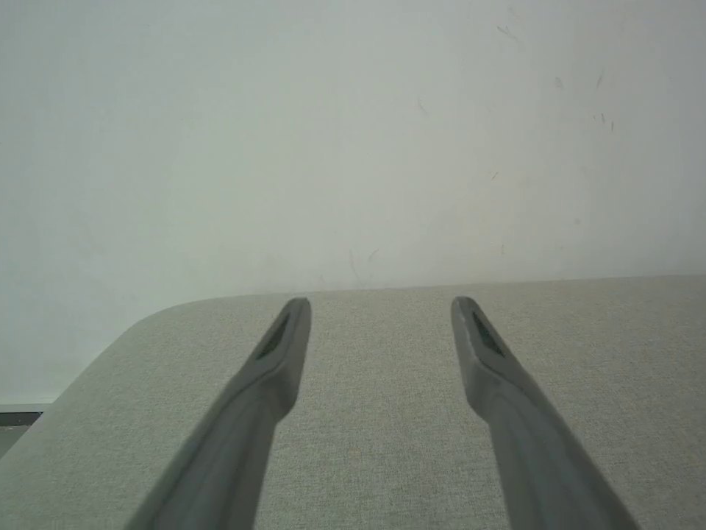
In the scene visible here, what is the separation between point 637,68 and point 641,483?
56.5 cm

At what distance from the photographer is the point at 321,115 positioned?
1.782 feet

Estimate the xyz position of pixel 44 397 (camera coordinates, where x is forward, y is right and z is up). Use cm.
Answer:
(84.5, -66.8, -28.8)

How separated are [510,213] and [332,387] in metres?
0.436

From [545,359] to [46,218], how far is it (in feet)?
2.561

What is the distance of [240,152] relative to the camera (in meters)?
0.577

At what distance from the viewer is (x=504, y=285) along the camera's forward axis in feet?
1.516

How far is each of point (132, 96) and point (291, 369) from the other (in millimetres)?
621

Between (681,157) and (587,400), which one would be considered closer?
(587,400)

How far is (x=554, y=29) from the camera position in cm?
46.7

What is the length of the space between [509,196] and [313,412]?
46.4 cm

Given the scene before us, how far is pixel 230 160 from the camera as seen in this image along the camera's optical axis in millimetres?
583

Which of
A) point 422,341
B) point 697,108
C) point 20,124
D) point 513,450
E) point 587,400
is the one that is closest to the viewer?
point 513,450

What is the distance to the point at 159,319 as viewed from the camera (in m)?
0.505

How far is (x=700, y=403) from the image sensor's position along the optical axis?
0.245 metres

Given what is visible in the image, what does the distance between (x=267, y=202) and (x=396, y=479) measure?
477 mm

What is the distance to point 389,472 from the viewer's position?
0.778 ft

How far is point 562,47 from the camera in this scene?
476 mm

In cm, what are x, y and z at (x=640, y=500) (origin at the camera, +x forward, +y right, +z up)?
(19.5, 17.0, -14.0)

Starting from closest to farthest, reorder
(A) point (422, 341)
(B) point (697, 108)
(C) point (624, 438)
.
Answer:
(C) point (624, 438)
(A) point (422, 341)
(B) point (697, 108)

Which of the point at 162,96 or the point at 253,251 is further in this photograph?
the point at 253,251

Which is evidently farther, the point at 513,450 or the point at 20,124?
the point at 20,124

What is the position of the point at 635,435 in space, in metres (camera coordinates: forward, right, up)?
(0.230, 0.195, -0.119)
